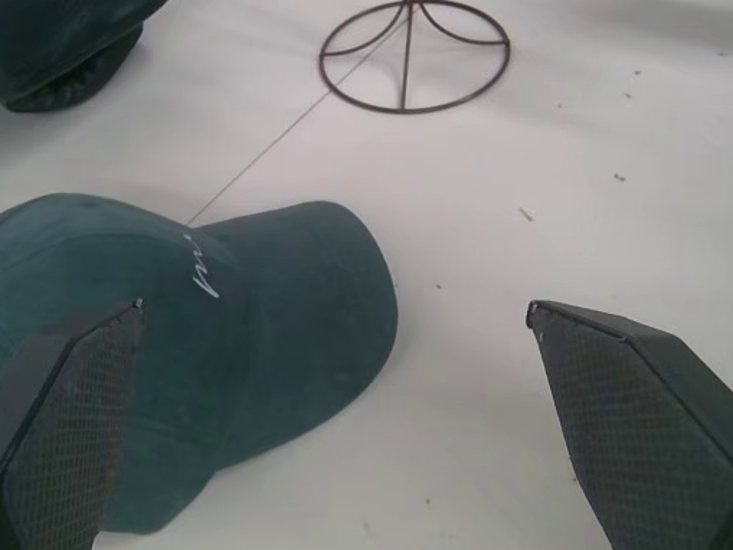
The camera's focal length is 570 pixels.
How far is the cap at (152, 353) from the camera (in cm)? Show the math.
Real span ≈ 15.3 cm
Edges: (146, 532), (157, 217)
Apparent span = √((157 − 146)² + (532 − 217)²) = 315 px
Depth = focal length × real span / apparent span = 570 × 15.3 / 315 = 27.7 cm
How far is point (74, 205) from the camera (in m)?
0.278
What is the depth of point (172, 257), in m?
0.268
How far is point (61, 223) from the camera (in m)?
0.263
